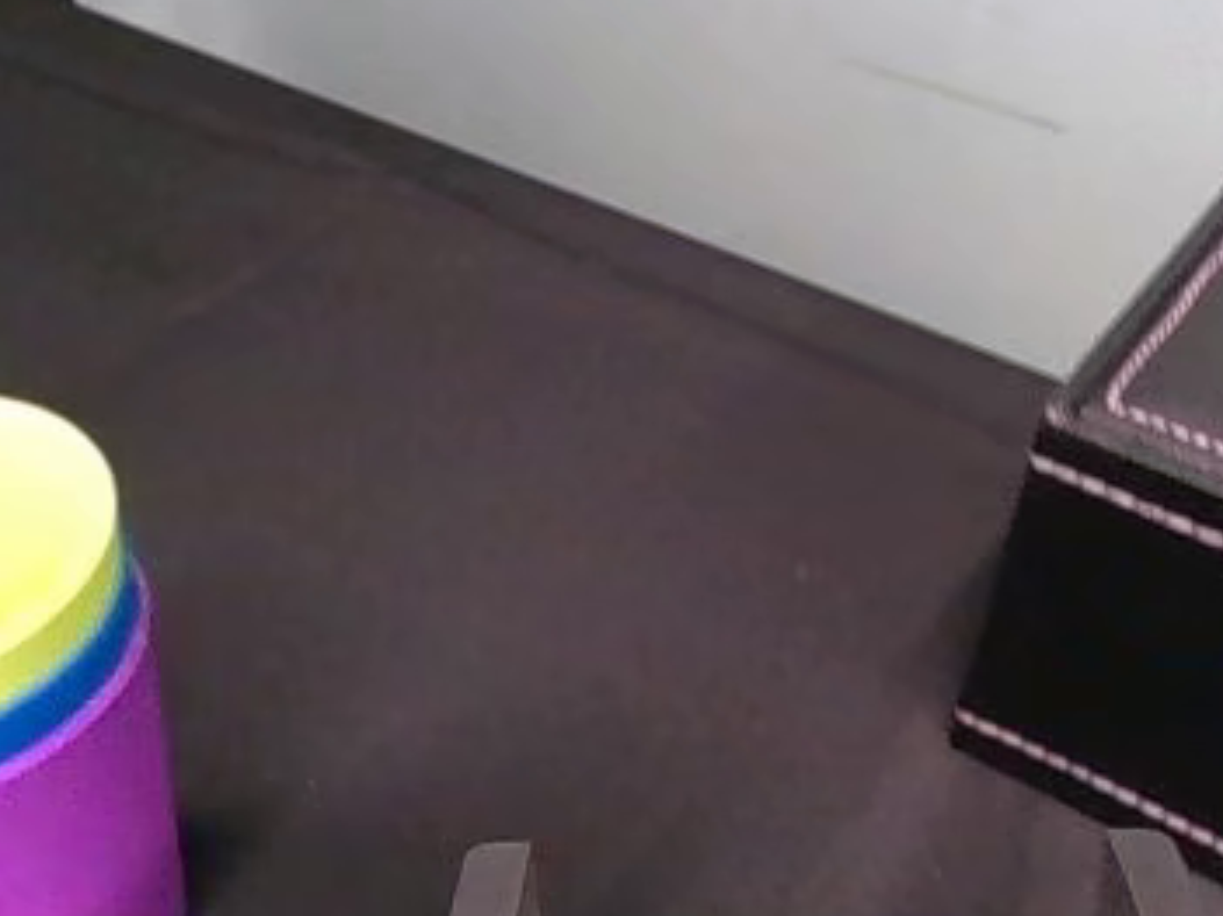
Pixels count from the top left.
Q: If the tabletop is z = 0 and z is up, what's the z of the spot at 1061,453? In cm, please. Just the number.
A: 8.9
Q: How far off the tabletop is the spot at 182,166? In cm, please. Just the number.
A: 0.0
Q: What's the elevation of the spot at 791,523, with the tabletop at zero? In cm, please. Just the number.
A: 0.0
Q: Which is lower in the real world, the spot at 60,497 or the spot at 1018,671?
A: spot at 1018,671
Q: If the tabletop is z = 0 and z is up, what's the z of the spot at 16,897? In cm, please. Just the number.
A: 5.2
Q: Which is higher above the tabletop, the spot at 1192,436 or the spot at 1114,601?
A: spot at 1192,436
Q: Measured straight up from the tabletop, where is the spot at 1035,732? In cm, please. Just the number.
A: 1.7
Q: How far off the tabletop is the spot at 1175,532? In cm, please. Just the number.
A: 8.3
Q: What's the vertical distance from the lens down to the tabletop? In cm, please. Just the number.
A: 24.3
